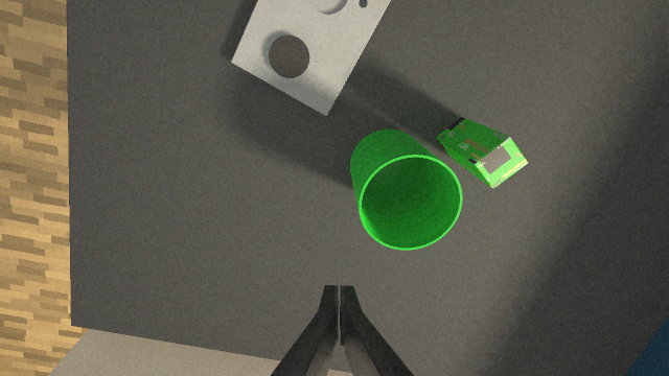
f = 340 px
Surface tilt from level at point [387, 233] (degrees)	90 deg
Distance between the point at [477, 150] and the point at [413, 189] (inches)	4.0 inches
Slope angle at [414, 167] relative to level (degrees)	0 deg
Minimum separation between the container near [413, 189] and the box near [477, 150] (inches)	0.7 inches
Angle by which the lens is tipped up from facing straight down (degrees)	21 deg
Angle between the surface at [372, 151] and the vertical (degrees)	1 deg
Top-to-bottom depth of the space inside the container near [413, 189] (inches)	4.1 inches
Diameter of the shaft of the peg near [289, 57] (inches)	1.5 inches
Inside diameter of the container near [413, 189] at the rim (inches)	3.1 inches
